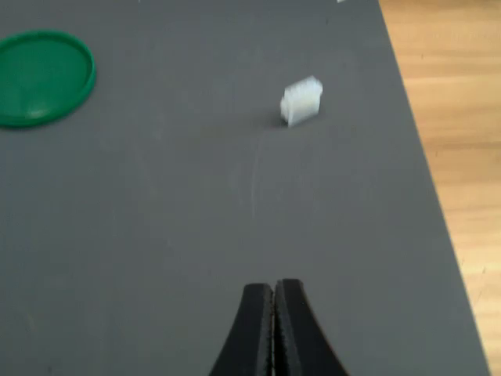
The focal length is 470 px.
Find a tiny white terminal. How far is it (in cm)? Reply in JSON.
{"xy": [302, 101], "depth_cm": 31.4}
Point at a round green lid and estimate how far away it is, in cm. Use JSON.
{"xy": [41, 77], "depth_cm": 34.2}
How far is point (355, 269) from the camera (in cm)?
27.5
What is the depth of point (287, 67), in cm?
35.2
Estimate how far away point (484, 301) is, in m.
0.268
